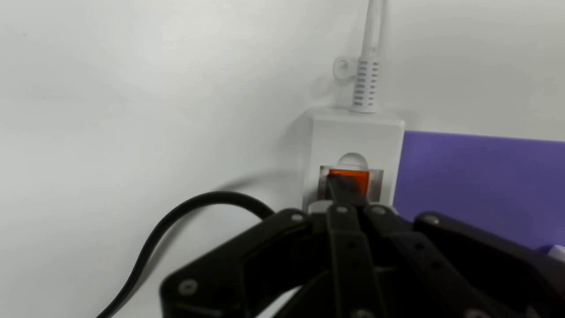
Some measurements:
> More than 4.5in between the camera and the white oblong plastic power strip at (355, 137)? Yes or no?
yes
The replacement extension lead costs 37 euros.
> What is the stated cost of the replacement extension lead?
37 euros
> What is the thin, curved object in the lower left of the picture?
It is a black cable.
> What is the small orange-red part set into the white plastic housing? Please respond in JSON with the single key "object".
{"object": "switch"}
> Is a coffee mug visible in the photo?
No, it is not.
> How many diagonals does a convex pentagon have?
Five diagonals
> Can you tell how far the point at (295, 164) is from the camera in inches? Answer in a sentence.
The point at (295, 164) has a depth from the camera of 8.1in.
